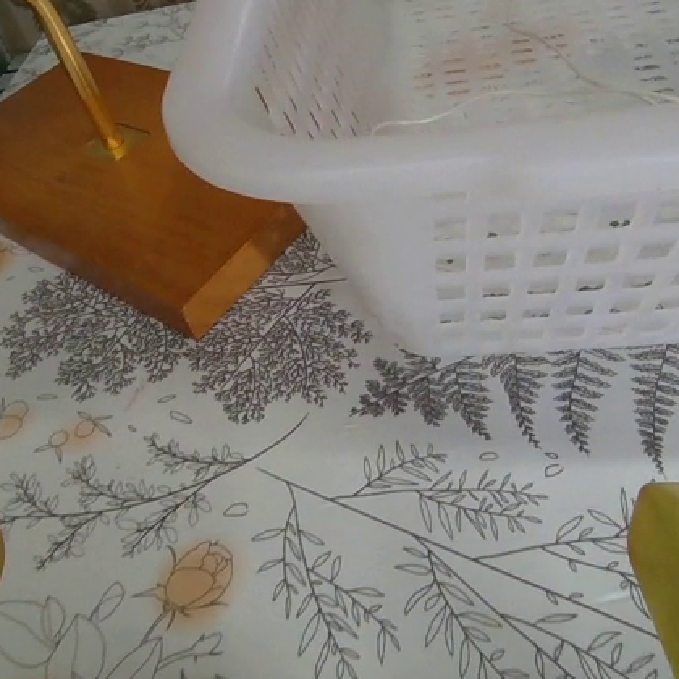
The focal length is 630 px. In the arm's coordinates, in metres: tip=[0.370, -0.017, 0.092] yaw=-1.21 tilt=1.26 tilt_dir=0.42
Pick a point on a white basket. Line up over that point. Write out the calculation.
White basket: pixel (598, 173)
Spot straight below the gripper: (373, 665)
Error right in the picture ≈ 0.049 m
Error up in the picture ≈ 0.033 m
Picture right, in the arm's axes = (cos(yaw), sin(yaw)) = (cos(-1.21), sin(-1.21)) = (0.353, -0.936)
Picture up, in the arm's axes = (-sin(yaw), cos(yaw)) = (0.936, 0.353)
Move = error right × picture right + error up × picture up = 0.049 × (0.353, -0.936) + 0.033 × (0.936, 0.353) = (0.048, -0.034) m
Goal = tip + move = (0.370, -0.017) + (0.048, -0.034) = (0.418, -0.051) m
Length of the move = √(0.048² + (-0.034)²) = 0.059 m
Lined up before the move (within 0.02 m)? 0.059 ≥ 0.02, so no
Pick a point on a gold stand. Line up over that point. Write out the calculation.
Gold stand: pixel (78, 178)
Spot straight below the gripper: (373, 665)
Error right in the picture ≈ -0.111 m
Error up in the picture ≈ 0.191 m
Picture right, in the arm's axes = (cos(yaw), sin(yaw)) = (cos(-1.21), sin(-1.21)) = (0.353, -0.936)
Picture up, in the arm's axes = (-sin(yaw), cos(yaw)) = (0.936, 0.353)
Move = error right × picture right + error up × picture up = -0.111 × (0.353, -0.936) + 0.191 × (0.936, 0.353) = (0.140, 0.171) m
Goal = tip + move = (0.370, -0.017) + (0.140, 0.171) = (0.510, 0.154) m
Length of the move = √(0.140² + 0.171²) = 0.221 m
Lined up before the move (within 0.02 m)? 0.221 ≥ 0.02, so no
